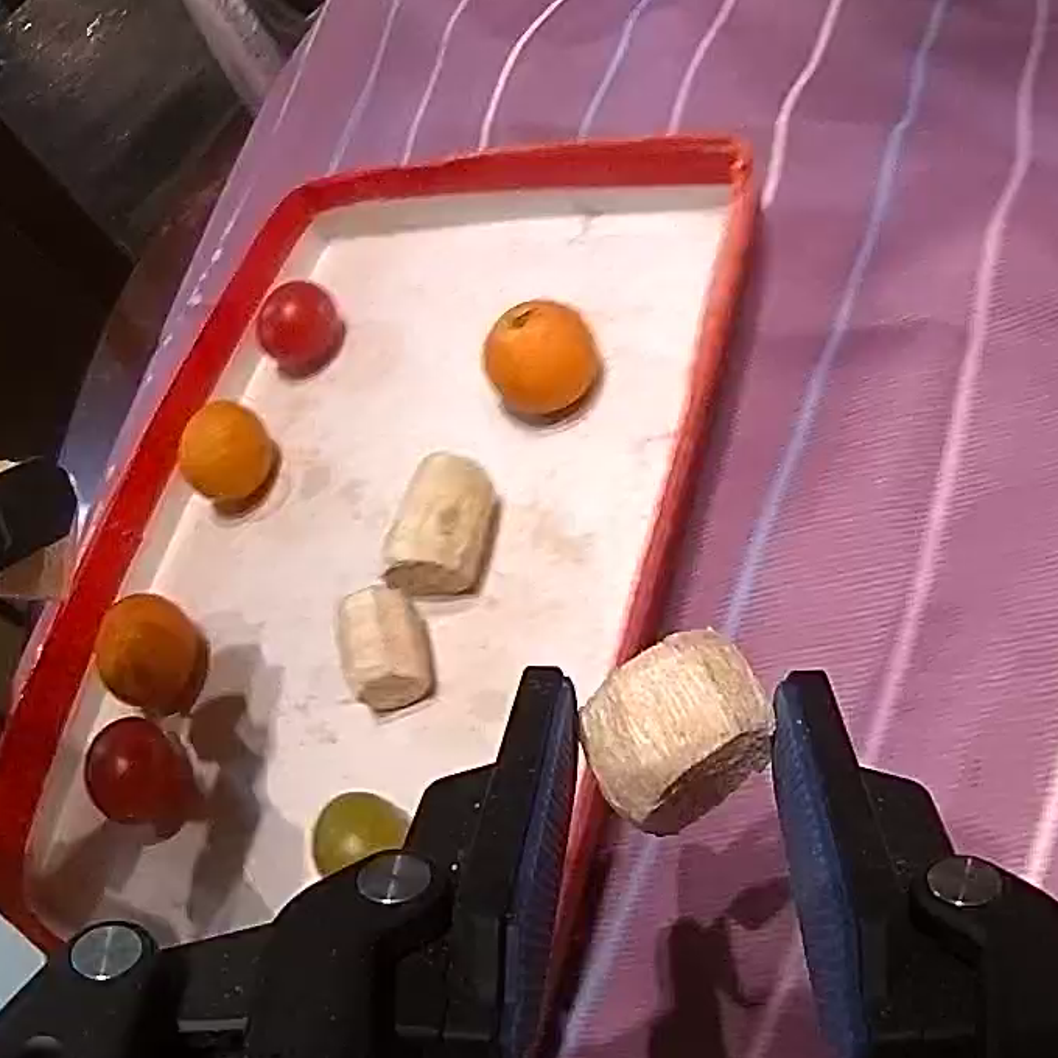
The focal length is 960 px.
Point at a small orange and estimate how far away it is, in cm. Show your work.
Pixel: (543, 361)
Endpoints: (512, 309), (572, 409)
Apparent size = sqrt((572 - 512)**2 + (409 - 309)**2) = 117 px
True size ~ 3.4 cm
Depth = focal length * true size / apparent size = 960 * 3.4 / 117 = 27.9 cm
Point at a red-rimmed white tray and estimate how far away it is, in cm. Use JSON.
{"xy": [640, 234], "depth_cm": 32.6}
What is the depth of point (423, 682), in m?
0.239
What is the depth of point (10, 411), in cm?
104.7
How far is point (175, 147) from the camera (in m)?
0.691
